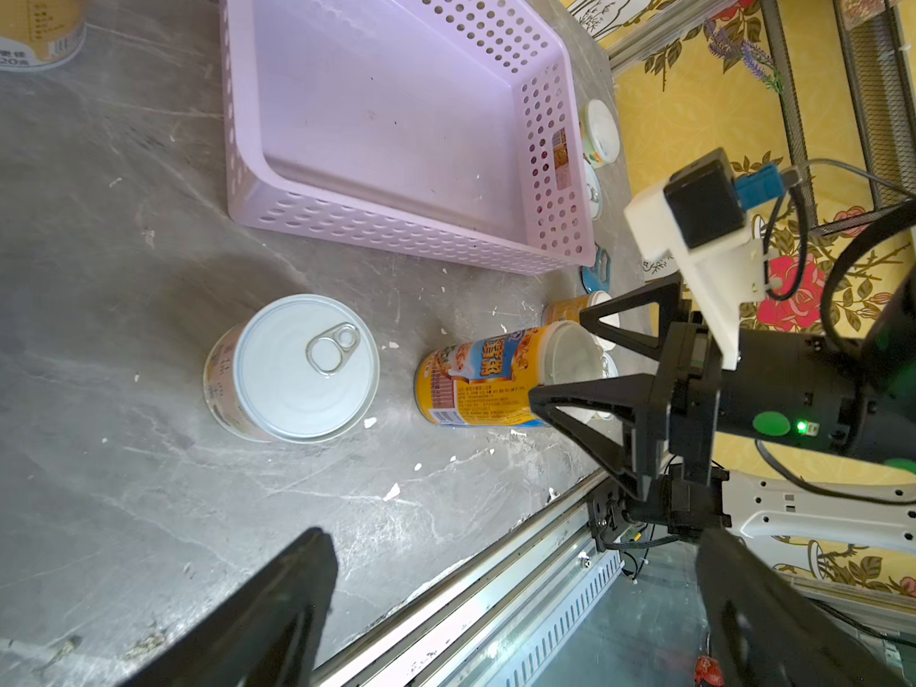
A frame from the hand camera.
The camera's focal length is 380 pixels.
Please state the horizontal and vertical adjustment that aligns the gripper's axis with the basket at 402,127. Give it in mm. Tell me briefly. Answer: You'd go 98 millimeters left and 87 millimeters up.
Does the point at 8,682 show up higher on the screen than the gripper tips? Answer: No.
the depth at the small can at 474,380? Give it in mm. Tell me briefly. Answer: About 280 millimeters.
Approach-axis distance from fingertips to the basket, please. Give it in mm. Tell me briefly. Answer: Estimated 333 millimeters.
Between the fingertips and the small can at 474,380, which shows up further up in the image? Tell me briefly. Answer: In the image, the small can at 474,380 appears further up.
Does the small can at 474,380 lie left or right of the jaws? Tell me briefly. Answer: Left, no doubt.
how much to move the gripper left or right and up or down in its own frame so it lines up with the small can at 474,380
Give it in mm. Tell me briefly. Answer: Go 25 millimeters left and 67 millimeters down.
